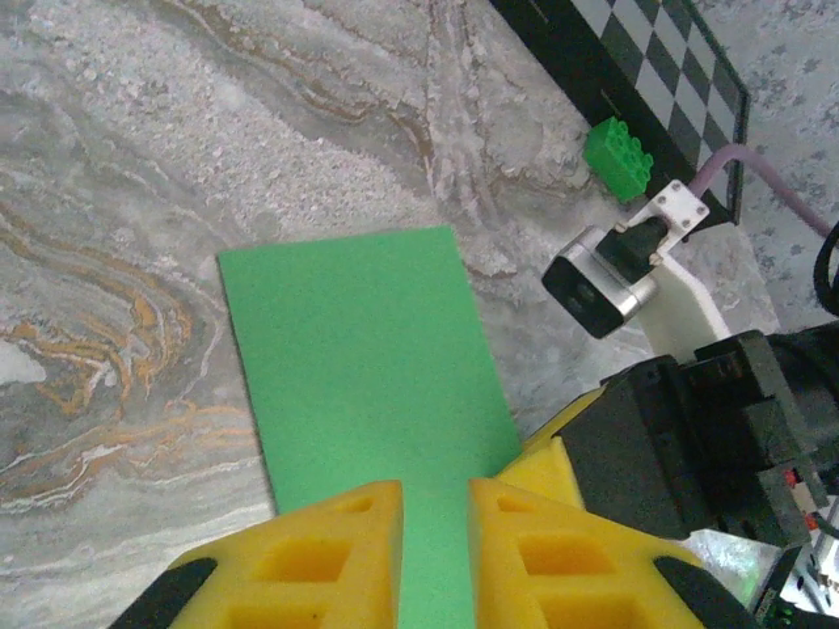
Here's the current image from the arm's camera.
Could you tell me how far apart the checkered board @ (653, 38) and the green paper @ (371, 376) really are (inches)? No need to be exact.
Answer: Close to 13 in.
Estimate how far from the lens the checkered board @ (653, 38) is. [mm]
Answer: 372 mm, roughly.
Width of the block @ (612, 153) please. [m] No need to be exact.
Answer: roughly 0.04 m
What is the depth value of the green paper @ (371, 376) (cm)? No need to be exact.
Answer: About 21 cm from the camera.
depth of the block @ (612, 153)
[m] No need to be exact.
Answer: Roughly 0.34 m from the viewpoint.
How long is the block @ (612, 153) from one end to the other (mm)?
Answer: That's around 56 mm.
